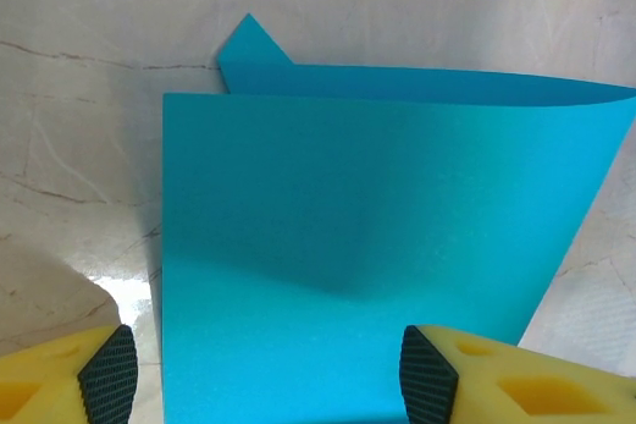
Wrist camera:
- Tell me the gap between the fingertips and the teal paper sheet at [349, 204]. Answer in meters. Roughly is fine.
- roughly 0.03m
